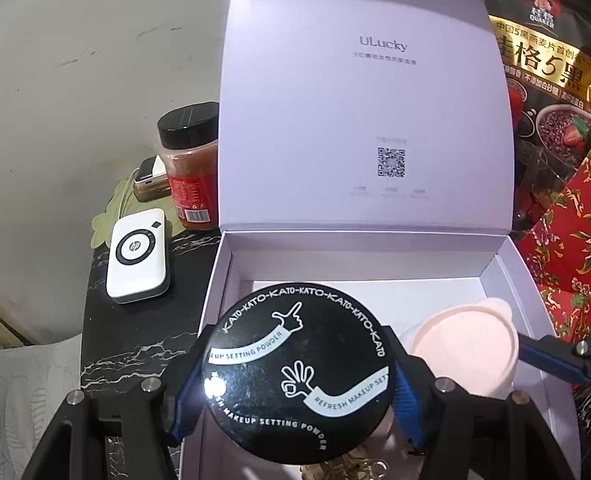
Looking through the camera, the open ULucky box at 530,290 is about 5.7 in away.
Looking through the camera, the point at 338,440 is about 2.7 in away.
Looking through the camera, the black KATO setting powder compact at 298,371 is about 3.3 in away.
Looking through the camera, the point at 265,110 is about 6.5 in away.
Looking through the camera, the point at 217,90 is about 11.8 in away.
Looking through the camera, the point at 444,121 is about 6.3 in away.
